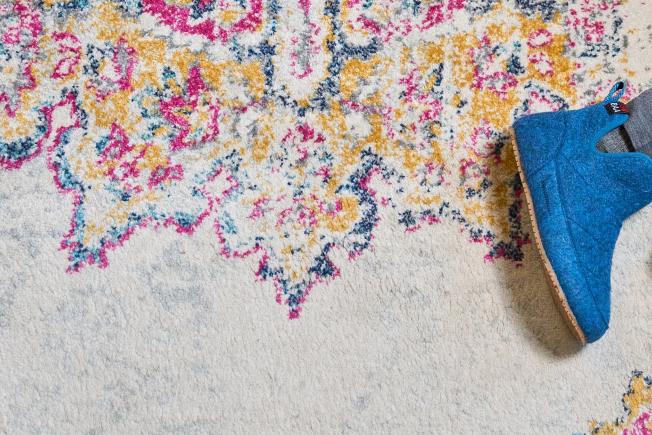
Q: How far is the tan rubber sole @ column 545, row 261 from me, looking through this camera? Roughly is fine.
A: Around 4 ft.
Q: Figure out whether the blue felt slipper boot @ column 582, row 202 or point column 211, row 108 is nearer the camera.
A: The blue felt slipper boot @ column 582, row 202.
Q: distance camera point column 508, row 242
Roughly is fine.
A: Around 4 ft.
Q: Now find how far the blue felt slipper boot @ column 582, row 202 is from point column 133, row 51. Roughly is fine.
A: Around 2 ft.
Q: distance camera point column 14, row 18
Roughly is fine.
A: Around 4 ft.
